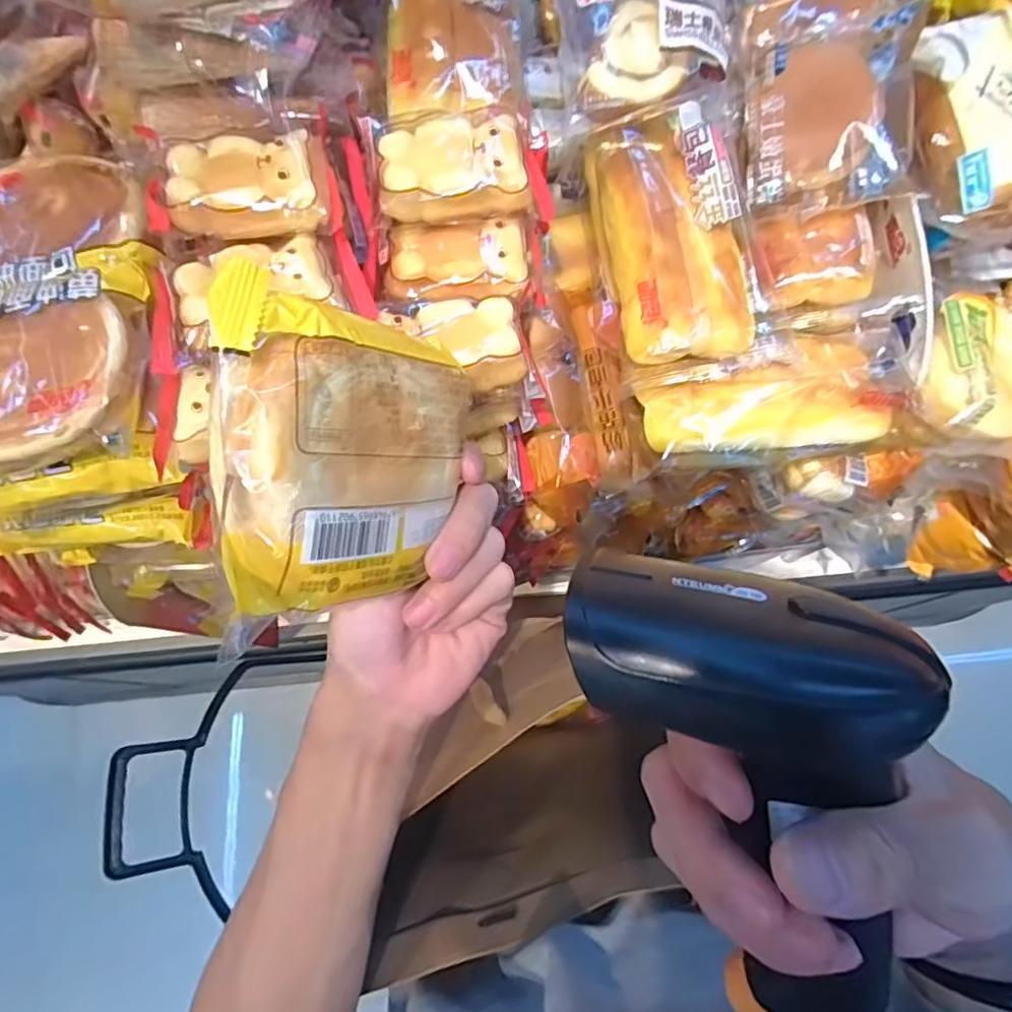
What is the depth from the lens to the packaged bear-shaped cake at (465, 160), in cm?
33.5
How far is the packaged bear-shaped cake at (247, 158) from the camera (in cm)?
32.1
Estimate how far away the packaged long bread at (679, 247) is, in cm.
36.4
